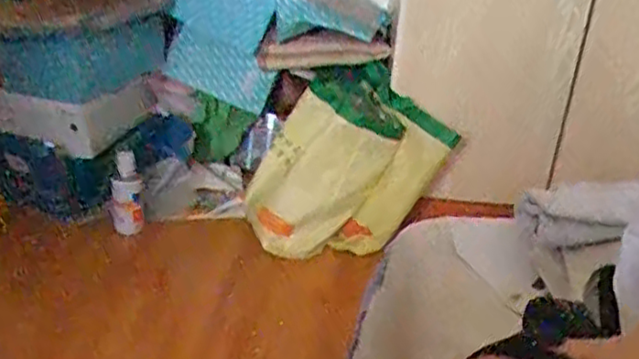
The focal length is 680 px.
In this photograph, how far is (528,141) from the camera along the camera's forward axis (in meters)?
1.415

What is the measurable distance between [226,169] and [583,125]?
2.550 feet

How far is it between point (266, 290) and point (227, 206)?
205 millimetres

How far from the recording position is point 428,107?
1405mm

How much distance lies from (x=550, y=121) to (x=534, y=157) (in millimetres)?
80

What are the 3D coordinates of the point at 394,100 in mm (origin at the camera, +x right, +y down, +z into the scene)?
(151, -160, 1383)

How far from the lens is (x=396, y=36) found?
1357mm

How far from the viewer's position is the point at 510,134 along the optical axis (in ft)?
4.653

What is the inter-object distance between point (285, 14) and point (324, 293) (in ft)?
1.867

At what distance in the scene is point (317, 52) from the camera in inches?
54.77

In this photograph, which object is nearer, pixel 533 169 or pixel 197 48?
pixel 197 48

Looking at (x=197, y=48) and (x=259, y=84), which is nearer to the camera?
(x=197, y=48)

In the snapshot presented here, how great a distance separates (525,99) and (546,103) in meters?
0.044

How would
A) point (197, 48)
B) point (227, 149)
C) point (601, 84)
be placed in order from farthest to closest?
point (227, 149), point (601, 84), point (197, 48)

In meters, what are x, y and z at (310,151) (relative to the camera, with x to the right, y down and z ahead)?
(-0.017, -0.053, 1.303)

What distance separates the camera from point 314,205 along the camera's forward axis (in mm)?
1286

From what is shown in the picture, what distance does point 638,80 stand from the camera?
1.347m

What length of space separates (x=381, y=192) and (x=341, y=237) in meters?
0.121

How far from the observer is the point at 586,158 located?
1.405 m

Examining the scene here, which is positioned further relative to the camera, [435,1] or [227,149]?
[227,149]

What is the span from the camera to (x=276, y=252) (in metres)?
1.336

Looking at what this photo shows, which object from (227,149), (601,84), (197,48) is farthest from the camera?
(227,149)

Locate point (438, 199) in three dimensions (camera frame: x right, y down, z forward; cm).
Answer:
(24.9, 4.1, 142.2)
